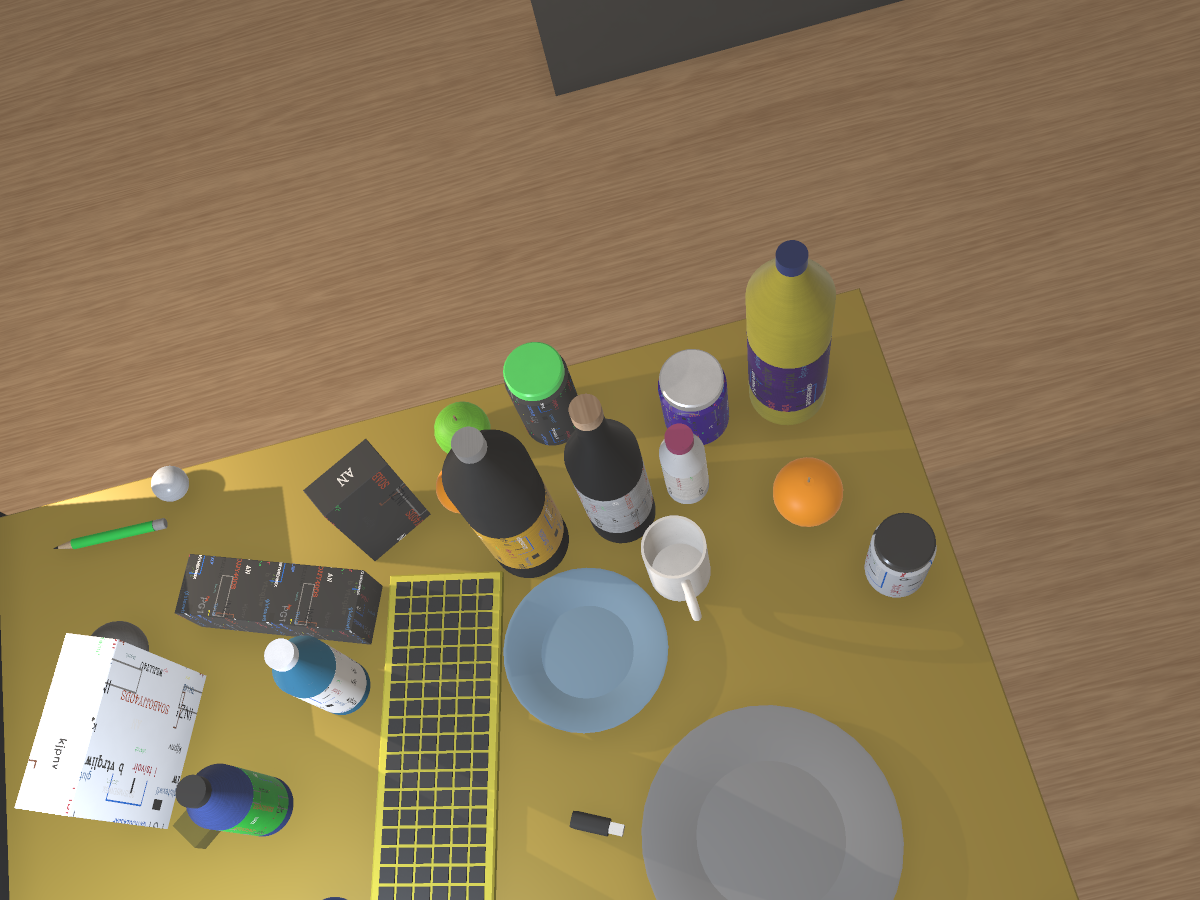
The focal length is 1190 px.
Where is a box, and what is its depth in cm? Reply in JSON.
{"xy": [112, 734], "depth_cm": 117.1}
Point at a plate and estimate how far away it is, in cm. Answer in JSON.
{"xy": [771, 813], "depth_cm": 121.4}
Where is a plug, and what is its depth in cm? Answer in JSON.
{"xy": [595, 824], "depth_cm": 122.4}
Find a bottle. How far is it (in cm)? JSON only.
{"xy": [684, 464], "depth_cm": 124.4}
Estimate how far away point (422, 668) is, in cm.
130.3
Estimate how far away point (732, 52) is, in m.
2.332
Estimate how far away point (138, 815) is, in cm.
123.2
